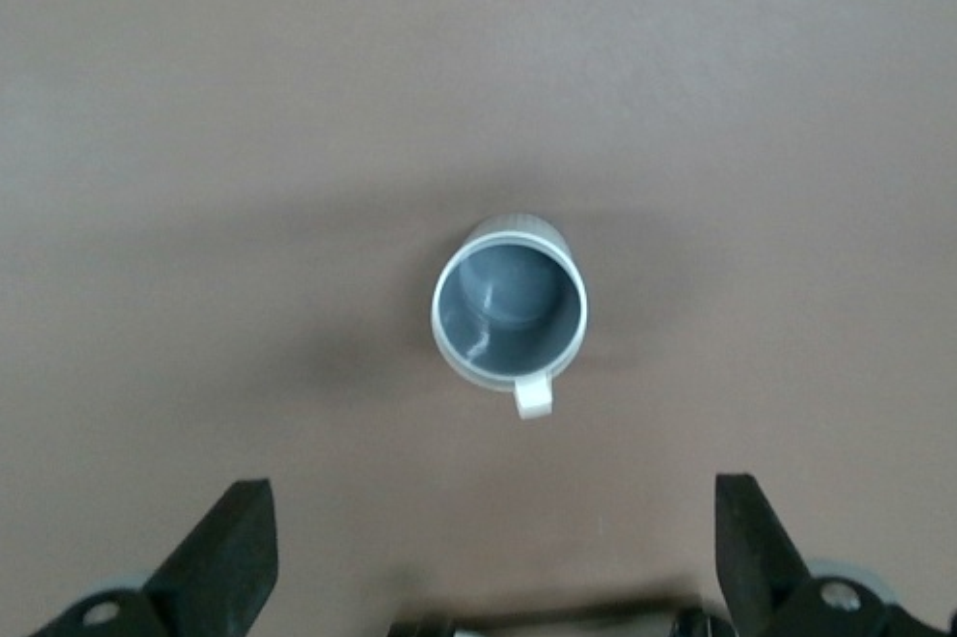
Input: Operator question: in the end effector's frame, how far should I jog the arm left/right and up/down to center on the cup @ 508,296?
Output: Left by 1.0 centimeters, down by 2.8 centimeters.
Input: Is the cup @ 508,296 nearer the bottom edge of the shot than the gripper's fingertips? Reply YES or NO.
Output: NO.
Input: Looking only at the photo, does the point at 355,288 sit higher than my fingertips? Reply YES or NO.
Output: YES.
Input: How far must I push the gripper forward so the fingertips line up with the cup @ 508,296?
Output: ~31.7 centimeters.
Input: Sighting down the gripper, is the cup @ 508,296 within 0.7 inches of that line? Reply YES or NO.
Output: NO.
